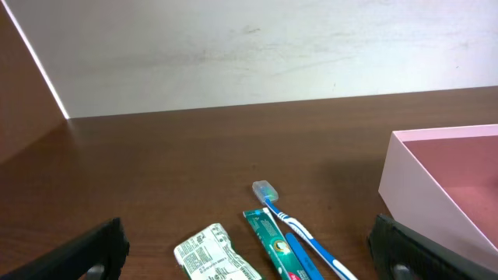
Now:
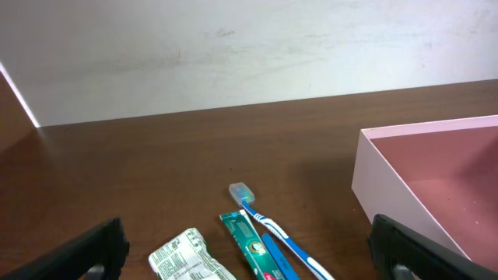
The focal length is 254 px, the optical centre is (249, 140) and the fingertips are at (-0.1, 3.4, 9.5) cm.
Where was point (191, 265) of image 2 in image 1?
[216, 260]
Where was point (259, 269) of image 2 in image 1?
[284, 269]
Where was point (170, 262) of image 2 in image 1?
[195, 256]
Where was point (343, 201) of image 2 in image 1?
[369, 205]
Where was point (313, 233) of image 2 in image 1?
[339, 235]
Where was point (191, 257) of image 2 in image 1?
[216, 252]
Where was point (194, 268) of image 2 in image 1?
[219, 263]
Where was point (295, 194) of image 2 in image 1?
[319, 194]
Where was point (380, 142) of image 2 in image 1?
[414, 145]
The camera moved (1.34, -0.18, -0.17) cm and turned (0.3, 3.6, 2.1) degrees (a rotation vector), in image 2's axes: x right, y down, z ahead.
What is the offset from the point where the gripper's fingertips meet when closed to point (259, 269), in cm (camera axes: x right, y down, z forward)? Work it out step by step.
In image 1: (284, 269)
Lens distortion: small
Corrected for the turn = (284, 269) rotated by (-0.3, -3.6, -2.1) degrees = (273, 269)
Parallax in x = 273 - 259 = 14 px
Pixels from centre = 273 - 249 = 24 px
Depth = (focal length · move right - pixels from centre · move ahead) / parallax = (254 · 1.34 - 24 · (-0.17)) / 14 = (340.36 - (-4.08)) / 14 = 344.44 / 14 = 24.6 cm
Right of the camera = (x - centre x) · depth / focal length = (259 - 249) · 24.6 / 254 = 1.0 cm
Down from the camera = (y - centre y) · depth / focal length = (269 - 140) · 24.6 / 254 = 12.5 cm
Offset = (right, down, depth) - fingertips = (1.0, 12.5, 24.6) - (-0.1, 3.4, 9.5) = (1.1, 9.1, 15.1) cm
Is that point where the fingertips would close? no
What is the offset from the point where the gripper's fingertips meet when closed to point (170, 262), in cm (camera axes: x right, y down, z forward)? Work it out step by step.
In image 1: (195, 256)
Lens distortion: small, but the shift is too small to rely on once the turn is undone
Depth by eye ≈ 24.2 cm
Right of the camera ≈ -7.7 cm
Down from the camera ≈ 11.7 cm
Offset = (right, down, depth) - fingertips = (-7.7, 11.7, 24.2) - (-0.1, 3.4, 9.5) = (-7.6, 8.3, 14.7) cm
Is that point where the fingertips would close? no
